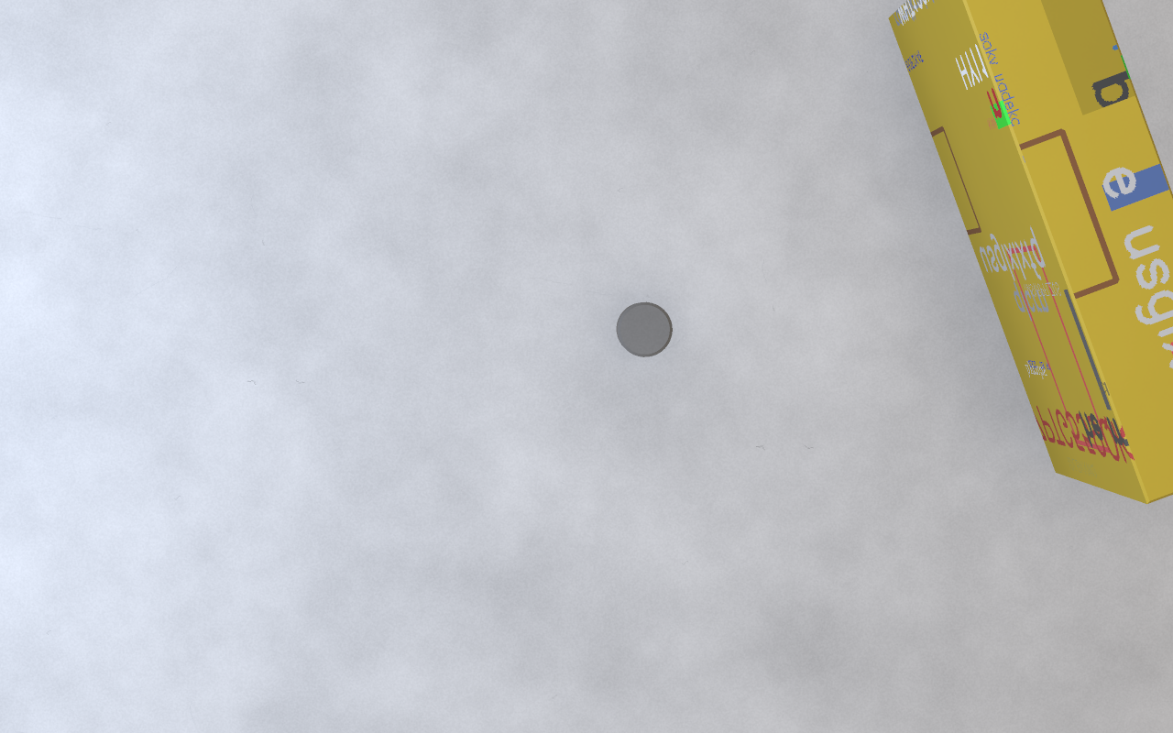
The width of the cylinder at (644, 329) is 0.019 m.
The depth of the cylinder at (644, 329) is 0.561 m.
